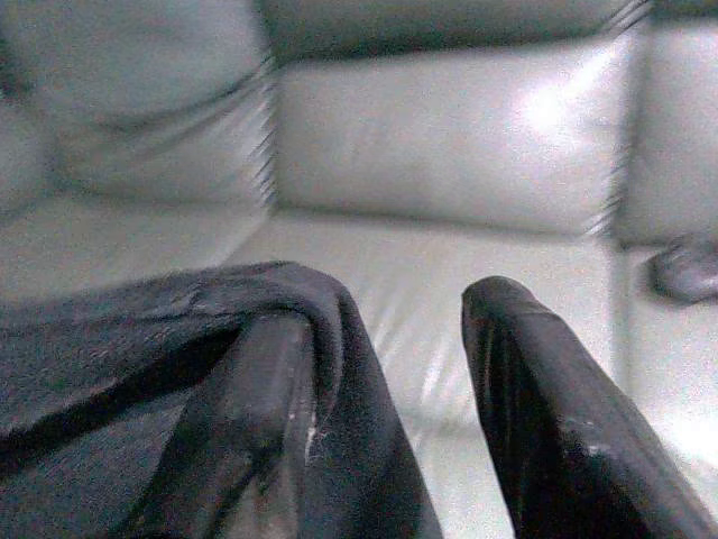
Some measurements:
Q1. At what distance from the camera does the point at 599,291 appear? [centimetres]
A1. 55.5

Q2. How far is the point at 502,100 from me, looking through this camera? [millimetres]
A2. 602

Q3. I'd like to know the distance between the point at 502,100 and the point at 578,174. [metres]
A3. 0.142

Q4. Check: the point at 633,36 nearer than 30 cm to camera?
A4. no

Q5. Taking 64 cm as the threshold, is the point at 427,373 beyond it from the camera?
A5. no

